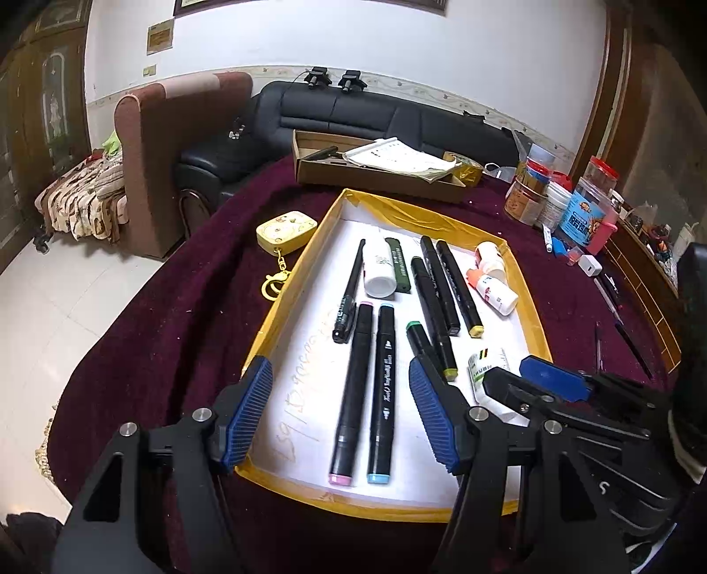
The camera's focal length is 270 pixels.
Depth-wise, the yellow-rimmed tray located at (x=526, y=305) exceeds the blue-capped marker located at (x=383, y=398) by seven centimetres.
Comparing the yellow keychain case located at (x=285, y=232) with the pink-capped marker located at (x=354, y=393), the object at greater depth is the yellow keychain case.
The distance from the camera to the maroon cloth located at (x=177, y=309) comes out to eighteen centimetres.
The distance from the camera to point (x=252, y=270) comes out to twenty-five centimetres.
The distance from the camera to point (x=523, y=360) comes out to sixteen centimetres.
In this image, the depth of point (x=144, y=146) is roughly eighty-two centimetres.
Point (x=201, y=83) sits ninety-five centimetres from the camera.
